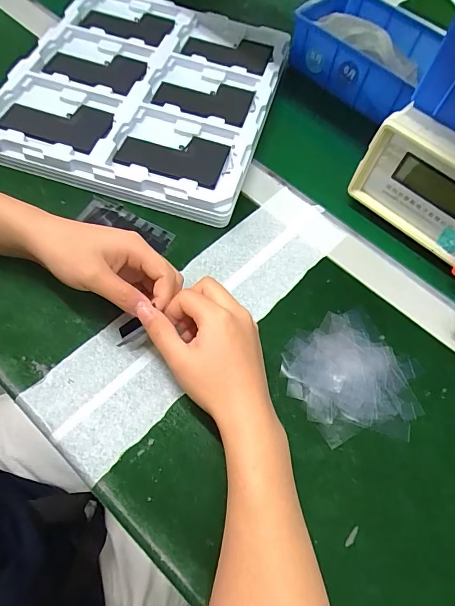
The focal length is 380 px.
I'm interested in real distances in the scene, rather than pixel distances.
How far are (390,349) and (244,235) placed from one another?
0.590 feet

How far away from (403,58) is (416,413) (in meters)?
0.502

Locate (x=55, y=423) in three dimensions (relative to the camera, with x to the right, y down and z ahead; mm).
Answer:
(-133, 93, 287)

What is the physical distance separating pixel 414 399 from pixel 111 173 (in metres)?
0.352

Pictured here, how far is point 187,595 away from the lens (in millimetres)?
248

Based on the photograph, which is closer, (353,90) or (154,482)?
(154,482)

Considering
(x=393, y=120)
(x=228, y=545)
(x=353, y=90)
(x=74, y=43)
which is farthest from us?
(x=353, y=90)

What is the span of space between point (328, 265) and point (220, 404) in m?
0.210

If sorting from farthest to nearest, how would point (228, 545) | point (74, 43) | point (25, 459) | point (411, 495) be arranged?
point (74, 43), point (25, 459), point (411, 495), point (228, 545)

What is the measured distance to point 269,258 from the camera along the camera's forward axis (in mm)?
392

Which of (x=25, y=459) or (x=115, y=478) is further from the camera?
(x=25, y=459)

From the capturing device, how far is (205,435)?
0.299m

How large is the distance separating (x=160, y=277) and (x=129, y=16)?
1.409 feet

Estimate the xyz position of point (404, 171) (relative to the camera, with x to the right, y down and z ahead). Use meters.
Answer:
(0.173, -0.128, 0.386)

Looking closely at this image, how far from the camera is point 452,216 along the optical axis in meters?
0.379

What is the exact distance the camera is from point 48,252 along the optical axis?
27.5 centimetres

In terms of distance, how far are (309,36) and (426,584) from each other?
0.609 metres

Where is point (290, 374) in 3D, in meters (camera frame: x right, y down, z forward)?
(0.055, 0.063, 0.334)

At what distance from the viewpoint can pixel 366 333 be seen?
1.188 ft

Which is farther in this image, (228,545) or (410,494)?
(410,494)

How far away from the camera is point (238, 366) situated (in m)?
0.258

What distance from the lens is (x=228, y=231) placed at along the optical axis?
1.315ft

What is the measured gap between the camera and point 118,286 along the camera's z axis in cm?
28.0
